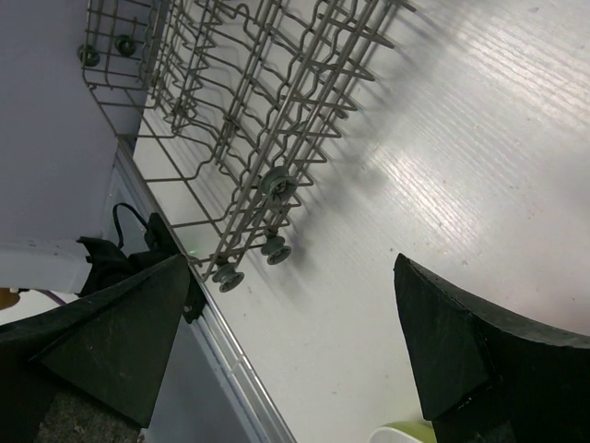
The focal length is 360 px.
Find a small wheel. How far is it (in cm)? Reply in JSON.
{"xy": [88, 55], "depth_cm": 57.6}
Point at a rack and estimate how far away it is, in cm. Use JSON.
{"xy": [236, 88], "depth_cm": 44.4}
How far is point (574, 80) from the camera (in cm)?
21.8
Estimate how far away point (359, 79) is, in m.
0.323
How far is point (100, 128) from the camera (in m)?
0.684
